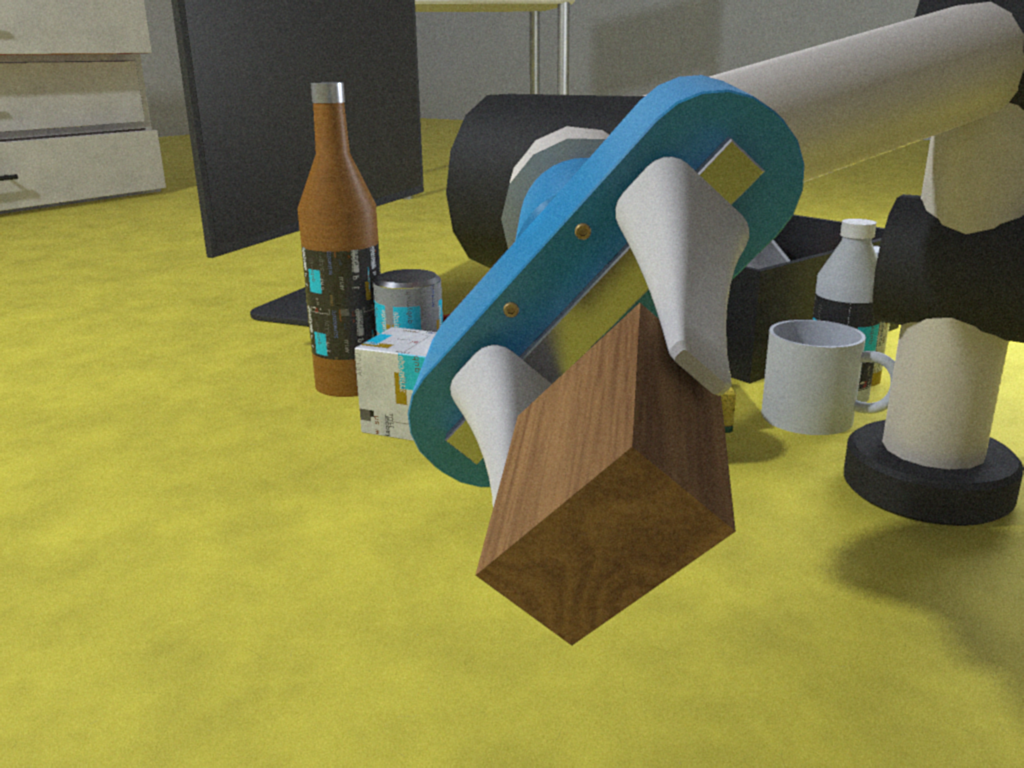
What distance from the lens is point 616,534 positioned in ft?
0.52

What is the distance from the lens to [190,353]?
39.98 inches

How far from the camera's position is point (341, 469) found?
727 mm

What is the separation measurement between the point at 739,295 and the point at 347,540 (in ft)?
1.59

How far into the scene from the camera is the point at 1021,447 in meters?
0.75

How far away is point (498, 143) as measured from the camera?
1.400 feet

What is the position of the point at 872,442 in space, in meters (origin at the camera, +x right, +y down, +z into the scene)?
(0.285, 0.046, 0.683)

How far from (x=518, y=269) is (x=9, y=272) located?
1.41 m

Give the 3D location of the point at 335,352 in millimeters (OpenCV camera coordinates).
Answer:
(-176, -31, 864)

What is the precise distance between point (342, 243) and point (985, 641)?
613 millimetres

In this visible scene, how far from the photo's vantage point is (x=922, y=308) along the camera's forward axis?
0.61 metres

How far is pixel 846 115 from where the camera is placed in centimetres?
47.7

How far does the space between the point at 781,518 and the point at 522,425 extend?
0.49 meters

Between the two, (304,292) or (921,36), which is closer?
(921,36)

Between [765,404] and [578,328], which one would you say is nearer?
[578,328]

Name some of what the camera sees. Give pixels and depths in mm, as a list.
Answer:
- block [608,484]: 152 mm
- mug [817,377]: 762 mm

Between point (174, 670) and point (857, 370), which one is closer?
point (174, 670)

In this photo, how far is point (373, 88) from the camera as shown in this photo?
1206mm
